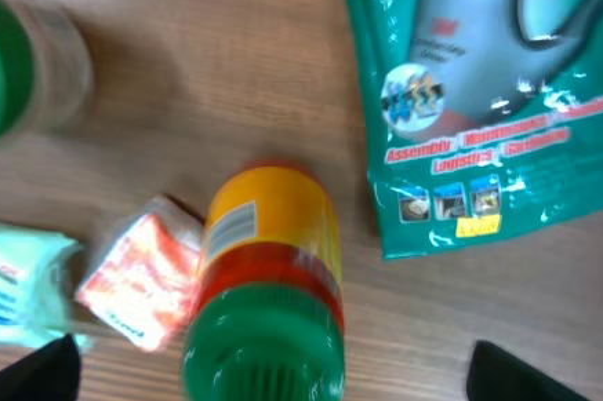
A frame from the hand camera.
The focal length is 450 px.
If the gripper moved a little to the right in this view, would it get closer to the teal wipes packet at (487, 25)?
yes
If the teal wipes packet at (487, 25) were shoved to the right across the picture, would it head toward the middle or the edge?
the edge
